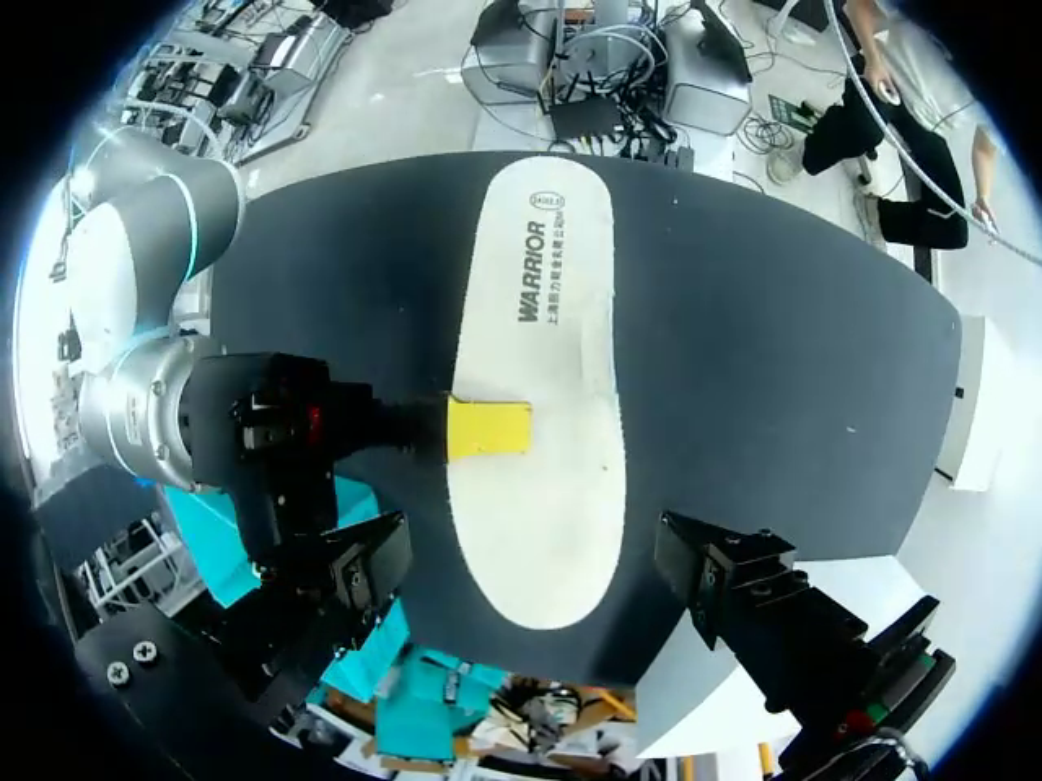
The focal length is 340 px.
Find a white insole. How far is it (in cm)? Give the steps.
Location: (538, 516)
Endpoints: (453, 392), (616, 392)
Apparent size = 616 − 453 = 163 px
Real size ≈ 7.2 cm
Depth = focal length × real size ÷ apparent size = 340 × 7.2 ÷ 163 = 15.0 cm
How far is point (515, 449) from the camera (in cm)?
15.0
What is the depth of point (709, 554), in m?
0.070
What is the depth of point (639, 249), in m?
0.264
